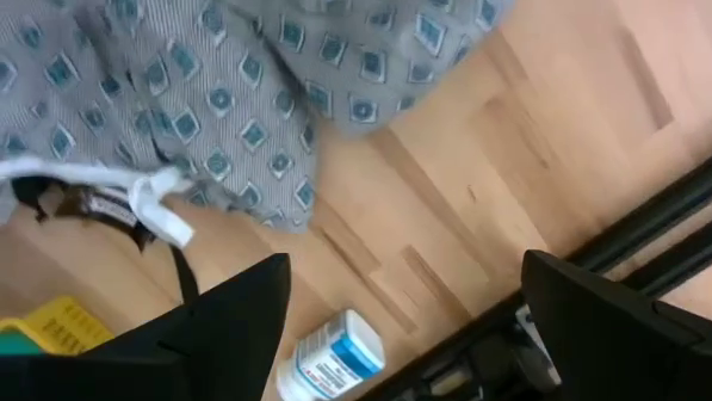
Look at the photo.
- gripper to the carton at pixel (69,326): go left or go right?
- left
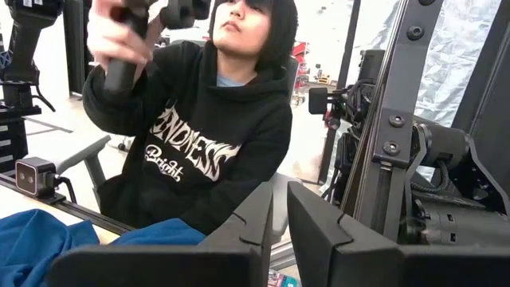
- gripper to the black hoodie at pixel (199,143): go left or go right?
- left
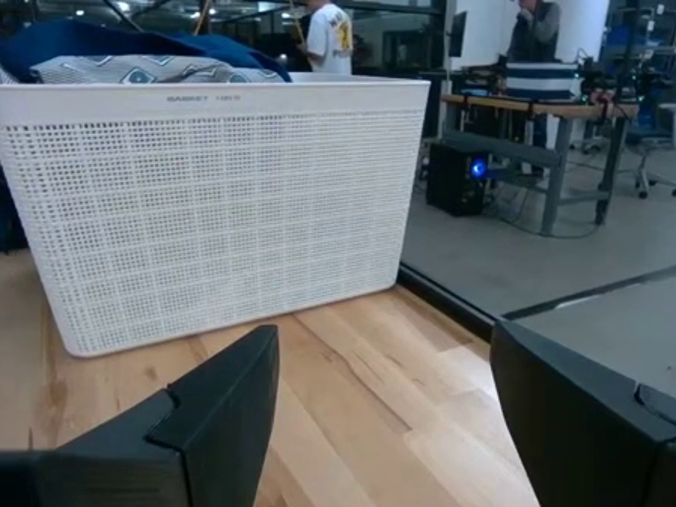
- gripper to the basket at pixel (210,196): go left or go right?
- left
